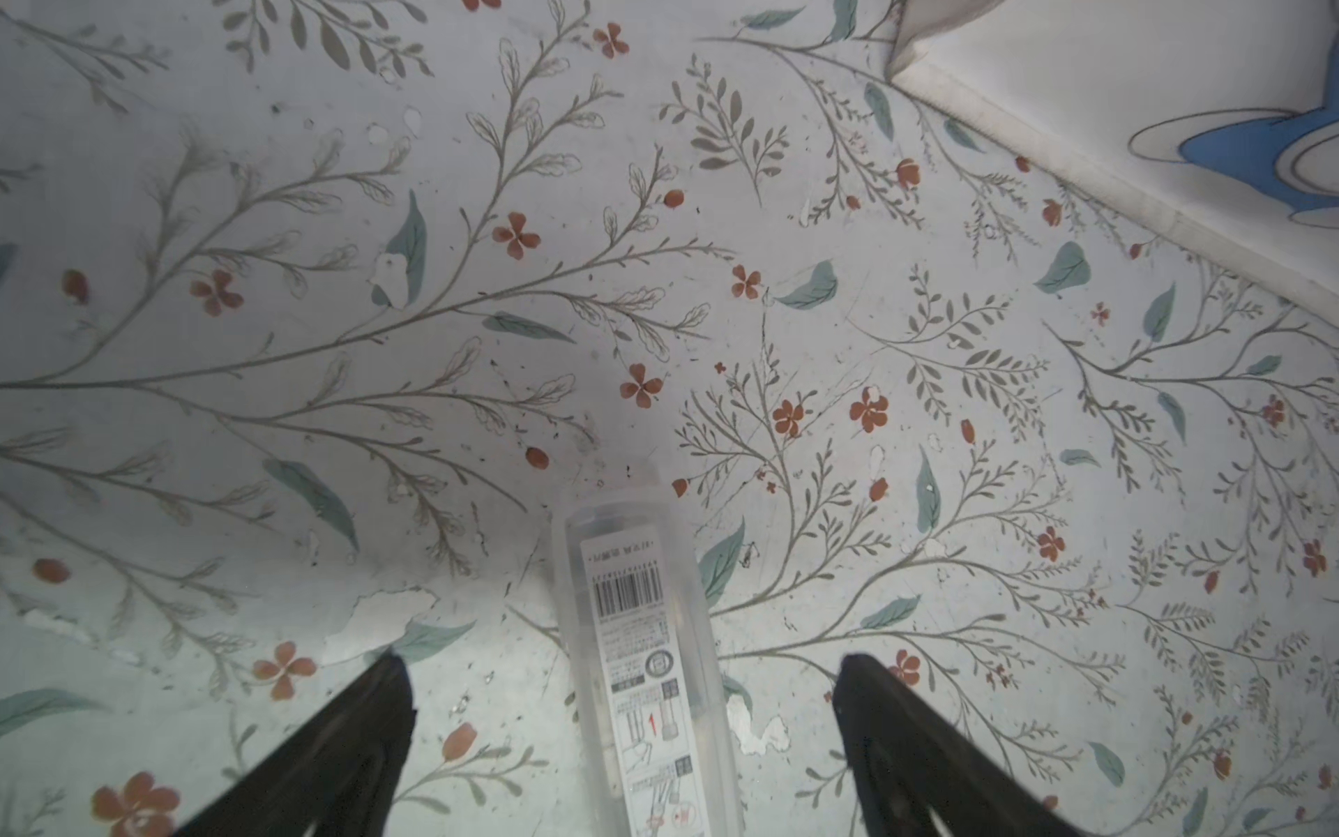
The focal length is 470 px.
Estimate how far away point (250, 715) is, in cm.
13.3
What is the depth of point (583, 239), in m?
0.162
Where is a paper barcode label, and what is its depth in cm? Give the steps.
Location: (625, 591)
Opposite edges: (595, 599), (659, 583)
Size in the image = √((659 − 595)² + (599 − 583)²) = 66 px
Actual size ≈ 2.0 cm
Depth = focal length × actual size ÷ size in the image = 470 × 2.0 ÷ 66 = 14.2 cm
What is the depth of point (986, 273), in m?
0.201
